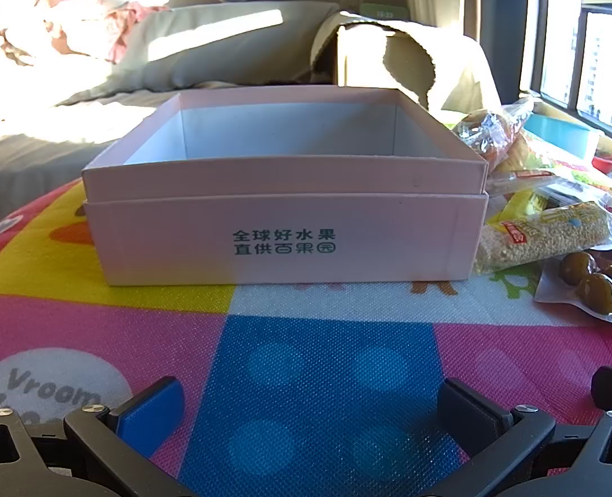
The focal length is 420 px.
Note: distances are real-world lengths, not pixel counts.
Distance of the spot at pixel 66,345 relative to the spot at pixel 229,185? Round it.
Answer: Best guess: 11 centimeters.
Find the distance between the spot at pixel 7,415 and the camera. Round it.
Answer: About 8 centimeters from the camera.
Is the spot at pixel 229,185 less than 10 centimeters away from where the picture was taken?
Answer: no
